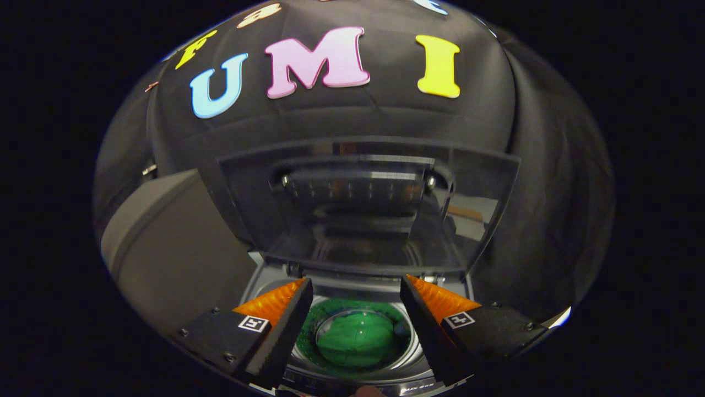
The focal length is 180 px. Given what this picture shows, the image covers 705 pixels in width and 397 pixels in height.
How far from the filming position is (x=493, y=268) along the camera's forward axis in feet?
1.53

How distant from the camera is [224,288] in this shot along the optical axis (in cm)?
23.1

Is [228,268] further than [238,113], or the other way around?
[238,113]

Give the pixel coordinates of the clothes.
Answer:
[352,336]

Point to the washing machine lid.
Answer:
(363,204)

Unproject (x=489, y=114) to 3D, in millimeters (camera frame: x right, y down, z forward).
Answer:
(525, -405, 462)

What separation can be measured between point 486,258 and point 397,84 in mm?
799

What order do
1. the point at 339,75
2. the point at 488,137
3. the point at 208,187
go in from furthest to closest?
the point at 208,187, the point at 488,137, the point at 339,75

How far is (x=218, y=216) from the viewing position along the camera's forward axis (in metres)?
0.24

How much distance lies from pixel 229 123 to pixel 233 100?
0.377 ft

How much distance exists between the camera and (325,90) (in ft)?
1.54

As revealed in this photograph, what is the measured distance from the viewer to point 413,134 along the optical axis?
0.56m

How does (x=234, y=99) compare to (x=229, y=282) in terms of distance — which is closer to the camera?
(x=229, y=282)

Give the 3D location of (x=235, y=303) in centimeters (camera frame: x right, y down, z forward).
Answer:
(-26.3, 24.8, 24.8)

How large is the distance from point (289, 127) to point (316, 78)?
23.0cm

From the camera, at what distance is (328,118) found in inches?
21.06

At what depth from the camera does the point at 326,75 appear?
1.418 feet

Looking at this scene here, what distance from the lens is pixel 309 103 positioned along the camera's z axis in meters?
0.50

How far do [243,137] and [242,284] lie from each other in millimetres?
610
